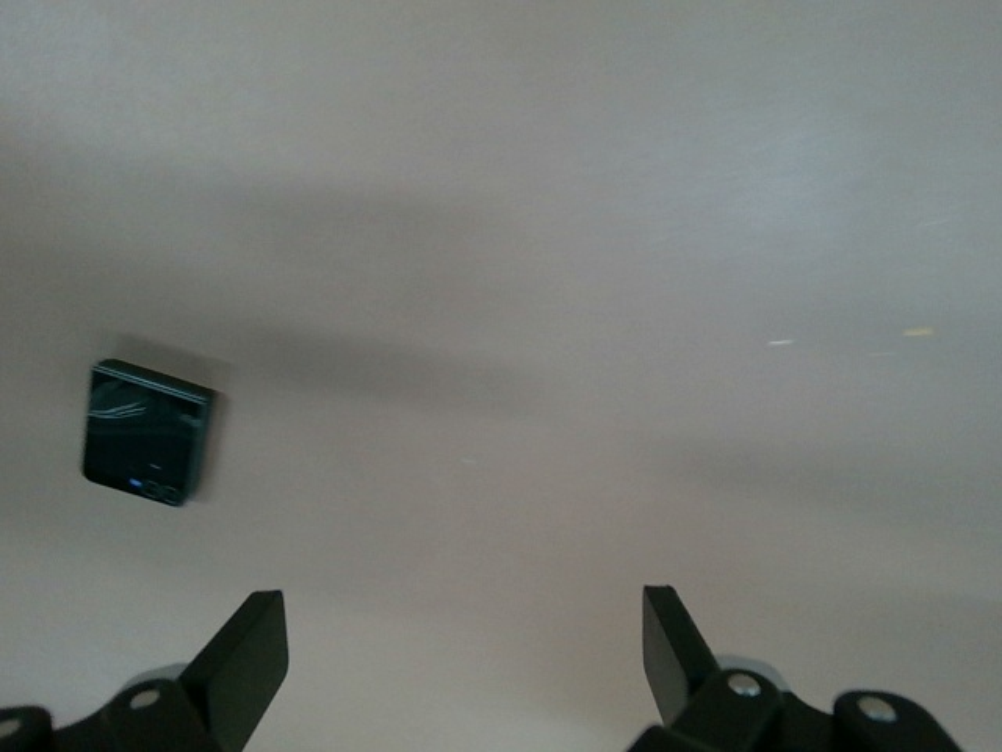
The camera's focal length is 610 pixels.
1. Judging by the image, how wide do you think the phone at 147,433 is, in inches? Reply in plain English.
Just about 3.0 in.
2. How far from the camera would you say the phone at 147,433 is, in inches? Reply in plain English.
15.2 in or so.
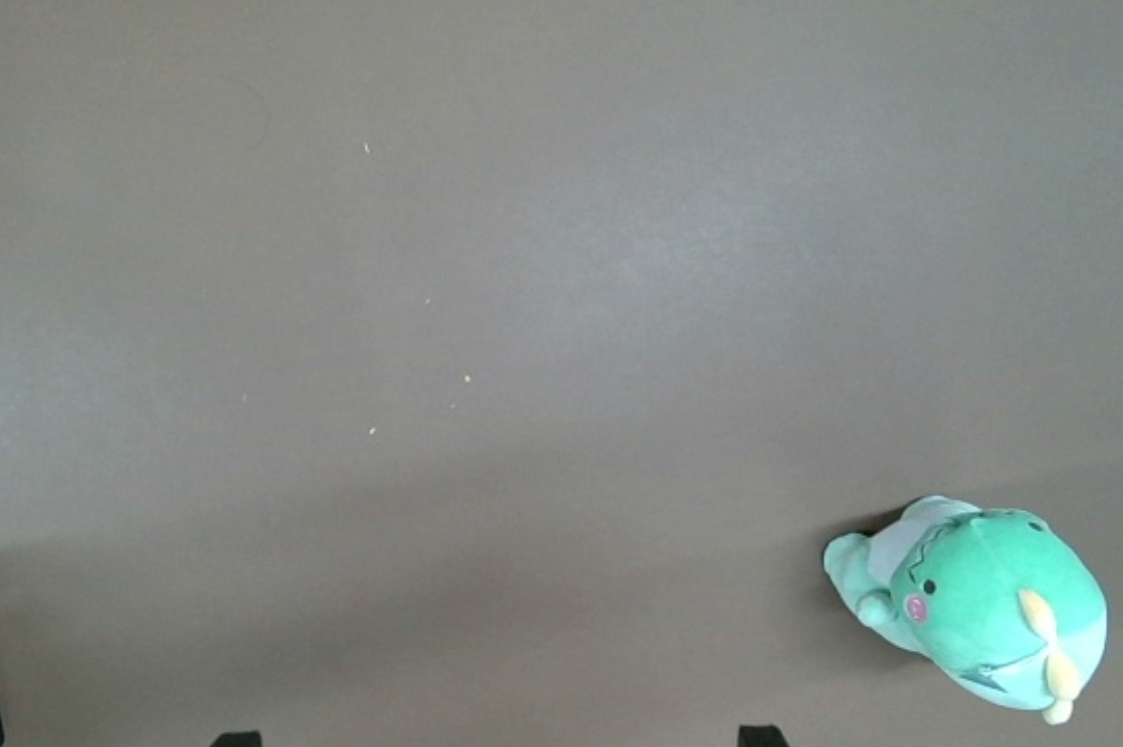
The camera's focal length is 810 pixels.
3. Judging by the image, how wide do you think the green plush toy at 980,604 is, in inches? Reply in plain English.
Just about 3.9 in.
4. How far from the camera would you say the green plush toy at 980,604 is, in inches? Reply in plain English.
16.7 in or so.
